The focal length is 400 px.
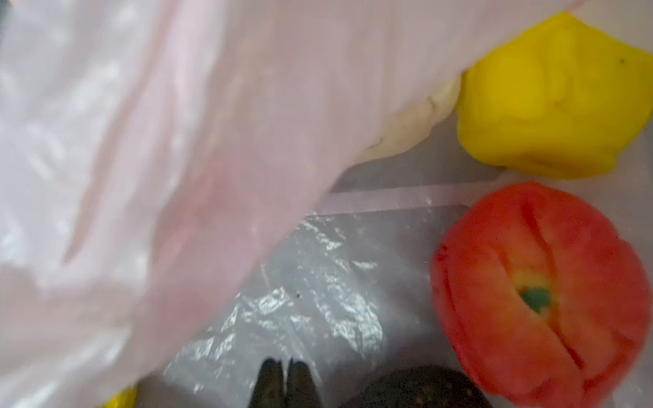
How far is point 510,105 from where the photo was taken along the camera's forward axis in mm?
149

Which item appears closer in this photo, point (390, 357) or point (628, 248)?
point (628, 248)

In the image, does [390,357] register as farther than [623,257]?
Yes

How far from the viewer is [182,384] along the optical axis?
0.206m

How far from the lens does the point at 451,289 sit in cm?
15.1

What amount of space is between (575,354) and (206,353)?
0.506ft

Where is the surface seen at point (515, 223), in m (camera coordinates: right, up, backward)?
(0.061, -0.005, -0.142)

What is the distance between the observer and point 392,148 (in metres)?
0.167

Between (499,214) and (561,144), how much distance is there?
3.4cm

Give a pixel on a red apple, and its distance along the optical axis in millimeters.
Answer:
(541, 299), 135 millimeters

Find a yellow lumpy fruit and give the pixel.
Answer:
[559, 93]

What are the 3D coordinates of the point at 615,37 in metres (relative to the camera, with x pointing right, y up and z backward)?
(0.103, 0.057, -0.150)

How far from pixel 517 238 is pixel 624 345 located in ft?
0.124

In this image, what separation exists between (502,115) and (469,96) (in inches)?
0.59

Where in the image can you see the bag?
[174, 38]

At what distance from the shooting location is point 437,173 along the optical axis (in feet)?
0.657

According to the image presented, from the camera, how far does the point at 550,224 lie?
138 millimetres

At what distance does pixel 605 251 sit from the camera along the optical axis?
13.4cm

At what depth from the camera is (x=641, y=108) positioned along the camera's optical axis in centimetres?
14.6
